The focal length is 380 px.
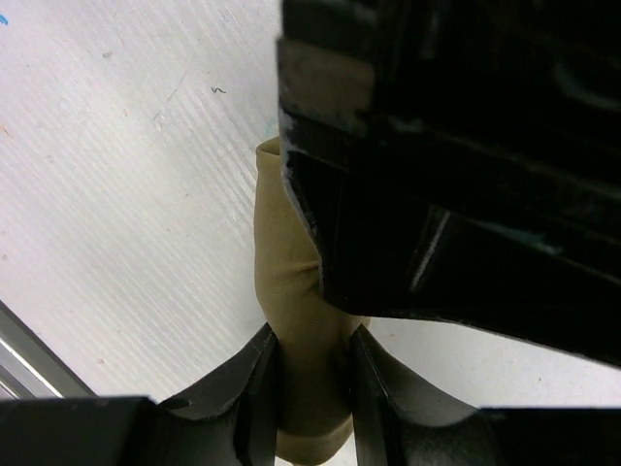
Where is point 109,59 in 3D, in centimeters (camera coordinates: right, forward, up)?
(-6.8, 12.2, 5.8)

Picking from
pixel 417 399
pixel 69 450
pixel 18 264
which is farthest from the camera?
pixel 18 264

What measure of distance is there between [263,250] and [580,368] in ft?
0.488

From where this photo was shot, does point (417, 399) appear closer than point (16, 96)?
Yes

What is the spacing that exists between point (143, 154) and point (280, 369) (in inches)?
3.47

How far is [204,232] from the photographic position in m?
0.145

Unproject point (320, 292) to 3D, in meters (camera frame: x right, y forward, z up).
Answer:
(0.001, 0.110, -0.015)

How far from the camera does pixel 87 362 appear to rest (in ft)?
0.565

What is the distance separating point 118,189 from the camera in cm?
14.0

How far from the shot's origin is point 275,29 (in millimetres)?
116

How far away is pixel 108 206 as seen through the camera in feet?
0.469

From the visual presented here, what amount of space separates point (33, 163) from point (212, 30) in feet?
0.273

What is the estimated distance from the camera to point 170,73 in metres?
0.123

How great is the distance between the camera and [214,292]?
0.510ft

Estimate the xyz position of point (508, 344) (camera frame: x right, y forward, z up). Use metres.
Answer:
(0.081, 0.160, -0.044)

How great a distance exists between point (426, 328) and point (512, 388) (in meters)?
0.052

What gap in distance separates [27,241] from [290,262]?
0.377ft

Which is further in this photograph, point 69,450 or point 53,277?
point 53,277

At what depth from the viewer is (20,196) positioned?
0.144m

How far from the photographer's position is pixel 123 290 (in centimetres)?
15.7

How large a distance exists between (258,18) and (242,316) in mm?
110

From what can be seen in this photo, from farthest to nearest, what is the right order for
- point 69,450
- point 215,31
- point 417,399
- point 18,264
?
point 18,264
point 215,31
point 417,399
point 69,450
